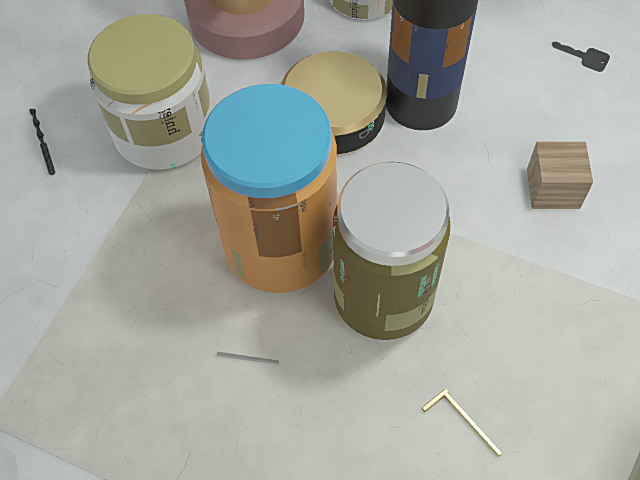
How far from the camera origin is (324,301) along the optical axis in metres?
0.585

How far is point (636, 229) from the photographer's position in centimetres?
61.0

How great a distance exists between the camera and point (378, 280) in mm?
484

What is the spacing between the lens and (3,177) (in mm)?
646

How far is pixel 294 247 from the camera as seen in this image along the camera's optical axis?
528 millimetres

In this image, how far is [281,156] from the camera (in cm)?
47.6

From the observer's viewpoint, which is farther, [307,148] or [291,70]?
[291,70]

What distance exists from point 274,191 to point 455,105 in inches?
9.46

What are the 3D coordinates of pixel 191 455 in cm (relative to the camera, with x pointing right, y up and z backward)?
(-8.5, -14.2, -53.2)

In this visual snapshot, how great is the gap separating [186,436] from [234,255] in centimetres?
12.5

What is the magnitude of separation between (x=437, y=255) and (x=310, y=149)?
98mm

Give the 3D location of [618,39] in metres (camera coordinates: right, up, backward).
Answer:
(0.259, 0.174, -0.703)

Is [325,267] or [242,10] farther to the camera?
[242,10]

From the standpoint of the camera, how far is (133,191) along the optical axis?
637 millimetres

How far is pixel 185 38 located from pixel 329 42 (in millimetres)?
165

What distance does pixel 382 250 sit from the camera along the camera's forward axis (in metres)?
0.462

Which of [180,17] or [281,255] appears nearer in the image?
[281,255]
